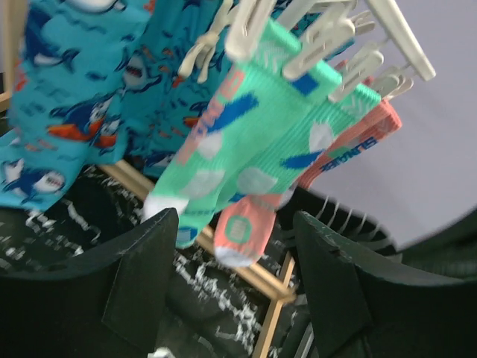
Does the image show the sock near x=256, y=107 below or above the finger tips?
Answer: above
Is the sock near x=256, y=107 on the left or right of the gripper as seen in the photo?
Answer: right
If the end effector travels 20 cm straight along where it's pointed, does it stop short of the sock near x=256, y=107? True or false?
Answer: false
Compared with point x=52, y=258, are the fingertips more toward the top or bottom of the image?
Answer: top
